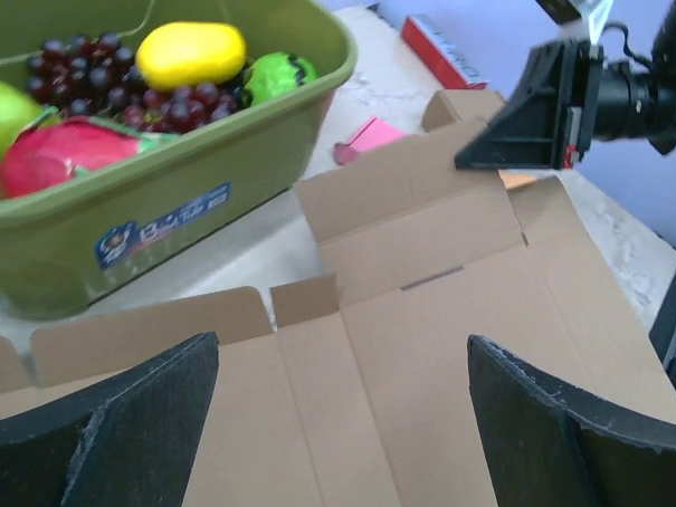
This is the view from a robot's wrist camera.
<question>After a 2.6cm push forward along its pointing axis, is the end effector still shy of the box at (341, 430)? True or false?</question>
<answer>true</answer>
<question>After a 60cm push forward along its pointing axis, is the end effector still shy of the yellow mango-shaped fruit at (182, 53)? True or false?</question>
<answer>false</answer>
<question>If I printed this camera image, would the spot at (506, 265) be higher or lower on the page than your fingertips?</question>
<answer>higher</answer>
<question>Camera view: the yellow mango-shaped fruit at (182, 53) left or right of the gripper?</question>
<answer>left</answer>
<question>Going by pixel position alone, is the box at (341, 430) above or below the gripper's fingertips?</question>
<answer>below</answer>
